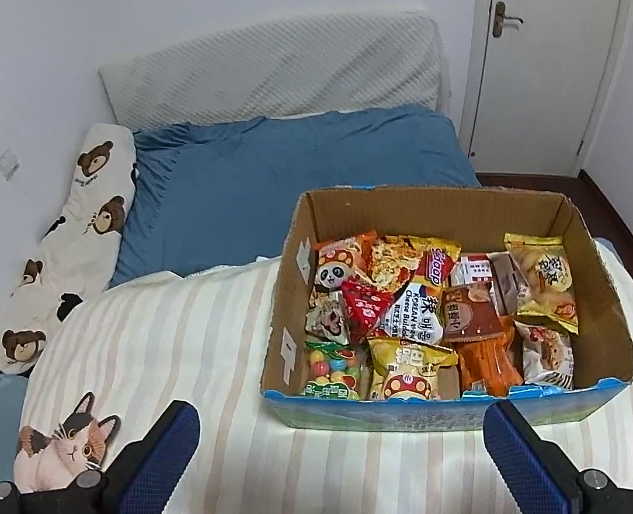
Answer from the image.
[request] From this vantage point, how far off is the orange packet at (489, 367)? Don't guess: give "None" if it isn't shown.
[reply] Approx. 12.2 inches
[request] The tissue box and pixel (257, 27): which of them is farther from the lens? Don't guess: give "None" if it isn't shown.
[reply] None
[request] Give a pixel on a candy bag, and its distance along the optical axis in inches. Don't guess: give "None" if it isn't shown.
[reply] (334, 373), 13.3 inches
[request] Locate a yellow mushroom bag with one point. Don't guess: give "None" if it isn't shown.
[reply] (410, 373)
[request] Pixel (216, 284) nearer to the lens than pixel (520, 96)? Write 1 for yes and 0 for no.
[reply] 1
